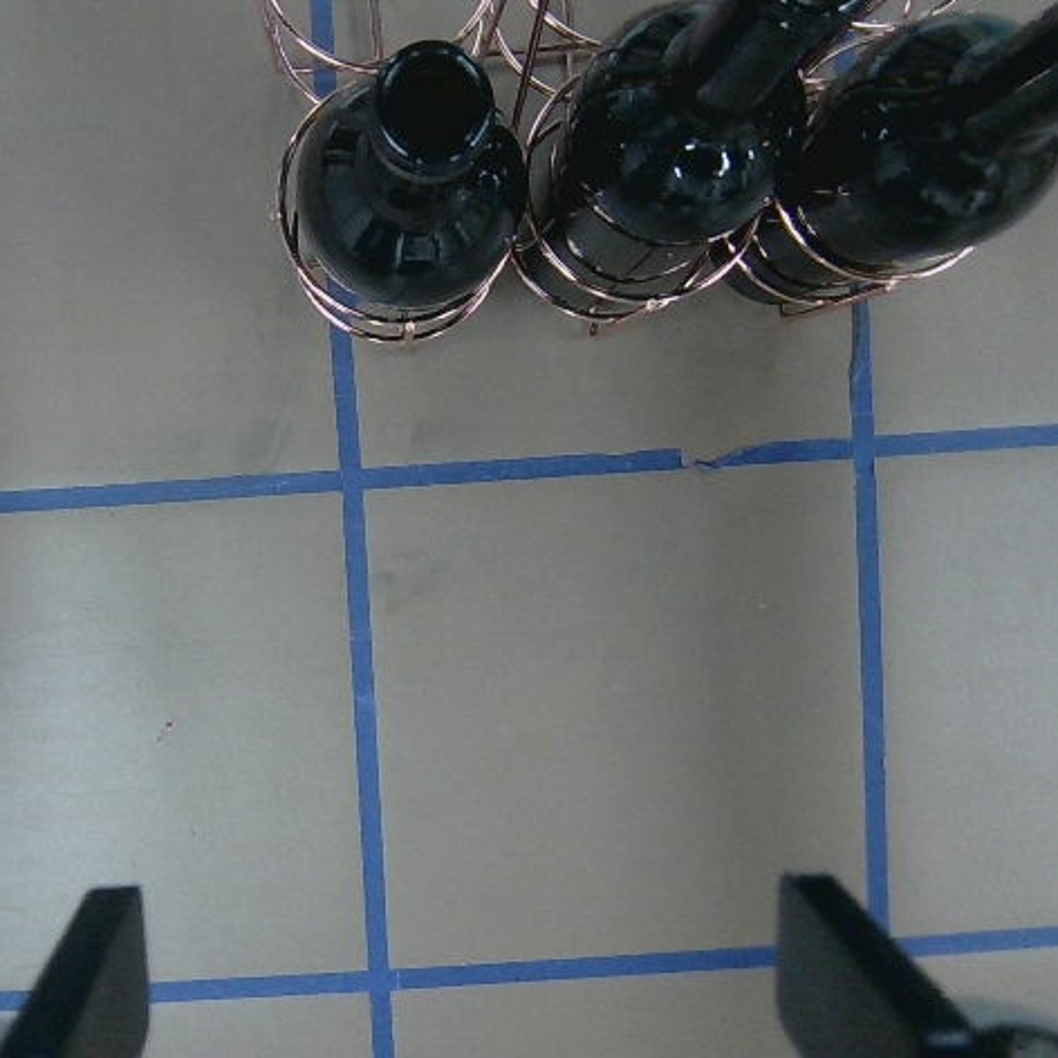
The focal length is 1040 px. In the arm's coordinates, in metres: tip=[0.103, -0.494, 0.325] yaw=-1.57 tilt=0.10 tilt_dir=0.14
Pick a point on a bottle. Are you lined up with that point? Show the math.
Bottle: at (413, 171)
Where the gripper would land: (415, 646)
Offset right in the picture ≈ -0.003 m
Offset up in the picture ≈ 0.140 m
Picture right, in the arm's axes = (cos(yaw), sin(yaw)) = (cos(-1.57), sin(-1.57)) = (0.001, -1.000)
Picture up, in the arm's axes = (-sin(yaw), cos(yaw)) = (1.000, 0.001)
Move = offset right × picture right + offset up × picture up = -0.003 × (0.001, -1.000) + 0.140 × (1.000, 0.001) = (0.140, 0.003) m
Goal = tip + move = (0.103, -0.494) + (0.140, 0.003) = (0.243, -0.491) m
Length of the move = √(0.140² + 0.003²) = 0.140 m
Lined up (within 0.02 m)? 0.140 ≥ 0.02, so no
